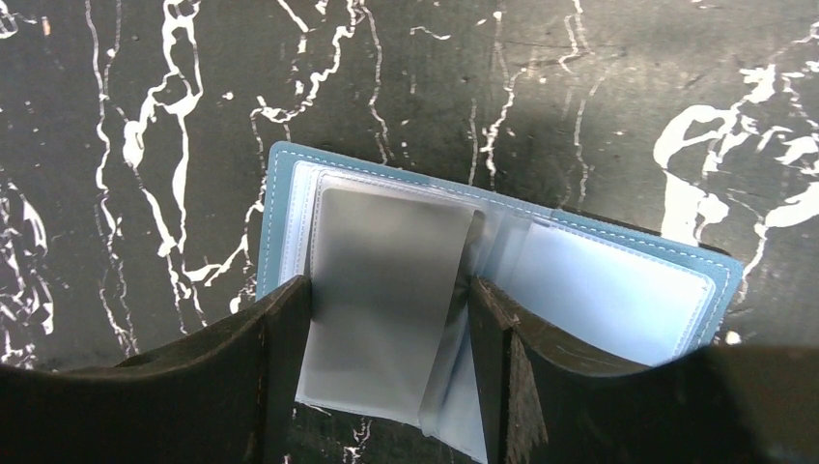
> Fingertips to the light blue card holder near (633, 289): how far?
8.2 cm
